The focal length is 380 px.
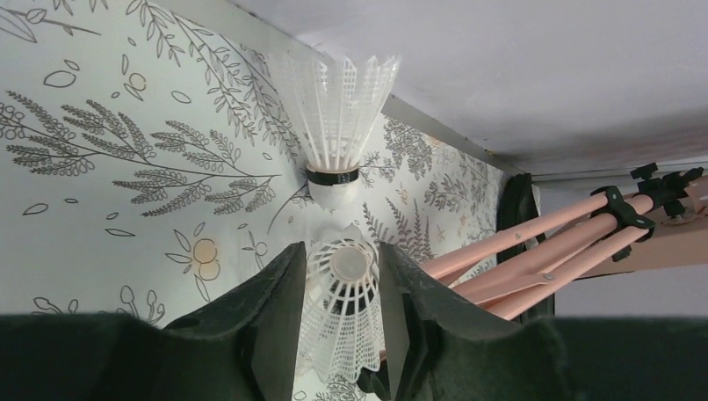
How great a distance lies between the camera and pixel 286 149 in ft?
0.632

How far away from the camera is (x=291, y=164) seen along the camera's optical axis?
195 mm

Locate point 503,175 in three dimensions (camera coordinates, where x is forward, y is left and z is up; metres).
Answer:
(0.534, -0.211, 0.035)

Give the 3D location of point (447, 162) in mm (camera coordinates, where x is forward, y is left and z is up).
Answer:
(367, -91, 37)

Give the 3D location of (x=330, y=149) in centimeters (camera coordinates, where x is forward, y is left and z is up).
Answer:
(19.3, 1.2, 2.6)

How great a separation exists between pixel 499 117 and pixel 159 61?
320 mm

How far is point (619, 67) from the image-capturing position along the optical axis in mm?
256

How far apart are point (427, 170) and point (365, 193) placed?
0.328ft

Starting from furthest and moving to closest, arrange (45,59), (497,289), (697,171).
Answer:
1. (697,171)
2. (497,289)
3. (45,59)

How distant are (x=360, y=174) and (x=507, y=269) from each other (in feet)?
0.422

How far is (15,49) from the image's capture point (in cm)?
10.7

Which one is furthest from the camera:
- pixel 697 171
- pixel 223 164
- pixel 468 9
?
pixel 697 171

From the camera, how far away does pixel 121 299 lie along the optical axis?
4.96 inches

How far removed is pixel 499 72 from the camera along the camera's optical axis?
0.871ft

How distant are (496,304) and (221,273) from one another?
0.598 feet

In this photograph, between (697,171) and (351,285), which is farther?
(697,171)

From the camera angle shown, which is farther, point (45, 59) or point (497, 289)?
point (497, 289)

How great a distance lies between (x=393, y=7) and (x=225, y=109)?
9.7 centimetres

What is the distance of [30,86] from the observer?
0.358 ft

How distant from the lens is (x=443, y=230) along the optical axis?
0.349m

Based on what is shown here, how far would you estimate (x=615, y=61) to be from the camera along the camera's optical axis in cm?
24.5

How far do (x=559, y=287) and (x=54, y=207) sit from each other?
30.3 centimetres

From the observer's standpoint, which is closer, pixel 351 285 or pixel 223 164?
pixel 223 164
